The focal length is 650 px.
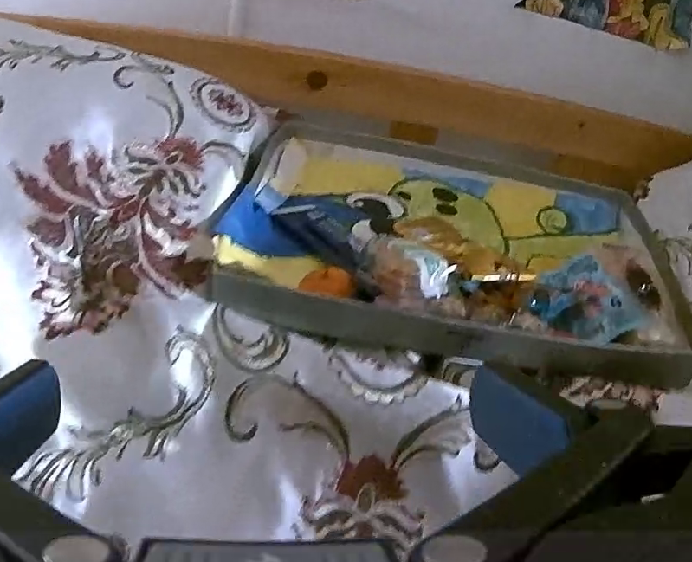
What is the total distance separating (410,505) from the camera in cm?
35.1

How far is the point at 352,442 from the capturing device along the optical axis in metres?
0.35

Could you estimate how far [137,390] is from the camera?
345mm

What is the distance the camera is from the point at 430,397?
1.137ft

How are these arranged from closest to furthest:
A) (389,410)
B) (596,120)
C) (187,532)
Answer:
(187,532), (389,410), (596,120)

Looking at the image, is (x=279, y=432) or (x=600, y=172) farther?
(x=600, y=172)

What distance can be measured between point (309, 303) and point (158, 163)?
16.2cm

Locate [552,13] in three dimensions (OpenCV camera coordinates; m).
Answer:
(0.243, -0.297, 0.664)

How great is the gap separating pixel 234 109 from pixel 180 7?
19.5cm

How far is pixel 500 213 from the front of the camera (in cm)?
59.2

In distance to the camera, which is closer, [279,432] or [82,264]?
[279,432]

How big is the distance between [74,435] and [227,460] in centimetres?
8.6

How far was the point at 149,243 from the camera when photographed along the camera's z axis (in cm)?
41.8

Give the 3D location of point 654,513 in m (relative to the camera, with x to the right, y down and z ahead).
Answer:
(0.037, 0.028, 0.067)

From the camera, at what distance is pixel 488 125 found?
646 millimetres

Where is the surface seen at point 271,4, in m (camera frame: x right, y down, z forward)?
(-0.076, -0.296, 0.643)

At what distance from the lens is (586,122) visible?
0.65m

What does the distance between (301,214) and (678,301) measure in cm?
31.9

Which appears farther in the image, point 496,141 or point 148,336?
point 496,141

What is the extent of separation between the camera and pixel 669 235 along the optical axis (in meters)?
0.55

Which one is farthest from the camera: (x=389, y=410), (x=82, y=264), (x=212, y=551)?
(x=82, y=264)

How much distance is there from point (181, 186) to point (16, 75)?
0.518ft

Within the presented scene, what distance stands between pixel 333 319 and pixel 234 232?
0.10 meters
